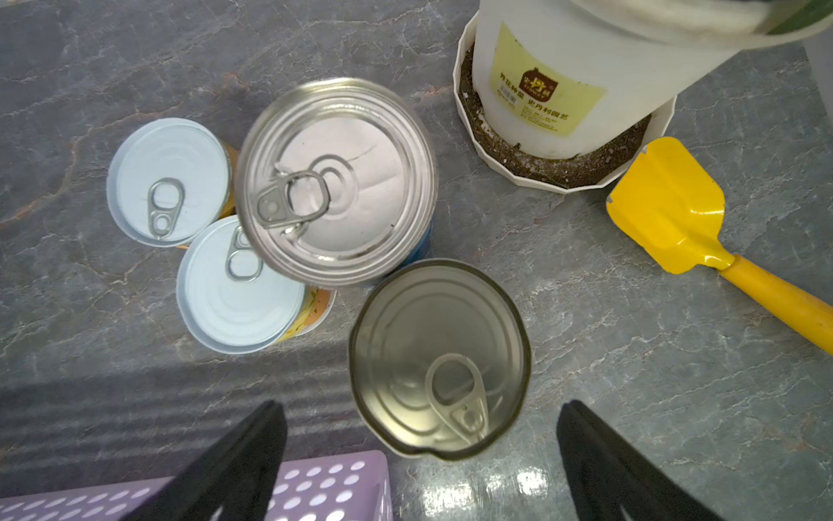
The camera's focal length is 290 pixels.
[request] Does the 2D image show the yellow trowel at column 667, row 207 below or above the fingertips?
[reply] above
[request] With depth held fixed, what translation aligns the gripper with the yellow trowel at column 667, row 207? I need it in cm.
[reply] right: 18.0 cm / up: 2.0 cm
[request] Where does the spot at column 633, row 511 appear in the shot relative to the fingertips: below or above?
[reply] below
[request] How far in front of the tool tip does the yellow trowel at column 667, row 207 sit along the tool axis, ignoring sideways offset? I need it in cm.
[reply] around 14.4 cm
